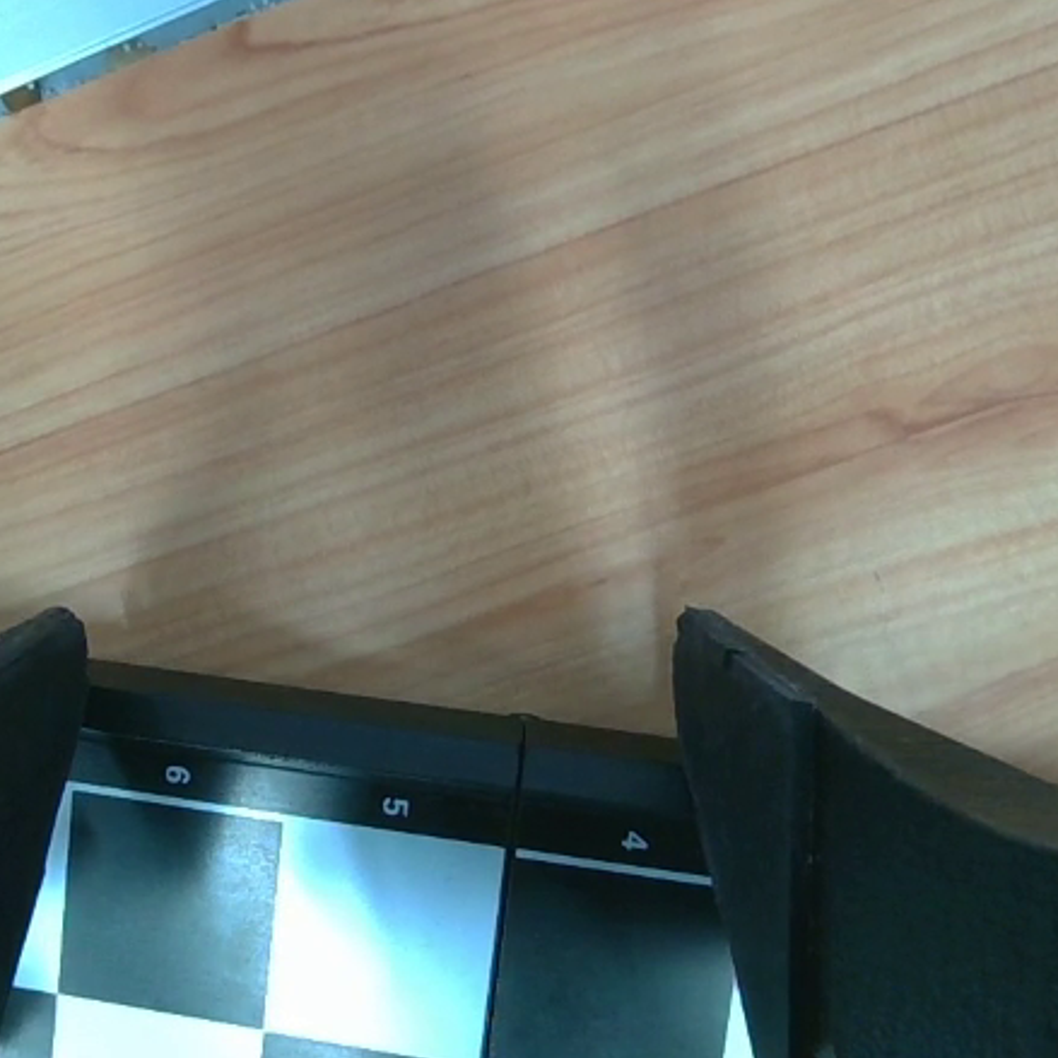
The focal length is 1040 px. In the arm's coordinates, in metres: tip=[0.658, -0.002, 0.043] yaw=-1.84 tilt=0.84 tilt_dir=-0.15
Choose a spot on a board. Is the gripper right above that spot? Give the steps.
Board: at (374, 890)
Going straight down, the gripper lands at: (389, 623)
Offset right in the image: about 0.000 m
Offset up in the image: about -0.037 m
Image right, in the arm's axes = (cos(yaw), sin(yaw)) = (cos(-1.84), sin(-1.84)) = (-0.266, -0.964)
Image up, in the arm's axes = (-sin(yaw), cos(yaw)) = (0.964, -0.266)
Move = offset right * image right + offset up * image up = 0.000 * (-0.266, -0.964) + (-0.037) * (0.964, -0.266) = (-0.036, 0.010) m
Goal = tip + move = (0.658, -0.002) + (-0.036, 0.010) = (0.622, 0.008) m
Distance to move = sqrt((-0.036)^2 + 0.010^2) = 0.037 m
Lined up (within 0.02 m)? 0.037 >= 0.02, so no
